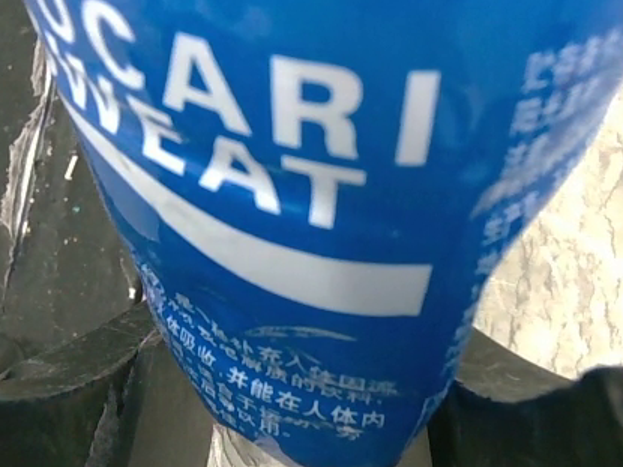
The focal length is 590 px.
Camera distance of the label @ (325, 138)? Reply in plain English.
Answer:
Depth: 4.6cm.
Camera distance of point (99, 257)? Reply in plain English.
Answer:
Depth: 27.4cm.
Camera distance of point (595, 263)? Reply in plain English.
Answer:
Depth: 24.4cm.
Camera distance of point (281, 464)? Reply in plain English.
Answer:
Depth: 8.4cm.
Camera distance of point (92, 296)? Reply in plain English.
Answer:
Depth: 27.5cm.
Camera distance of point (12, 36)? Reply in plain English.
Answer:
Depth: 27.3cm.
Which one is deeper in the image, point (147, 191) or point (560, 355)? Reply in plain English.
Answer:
Point (560, 355), it's more distant.
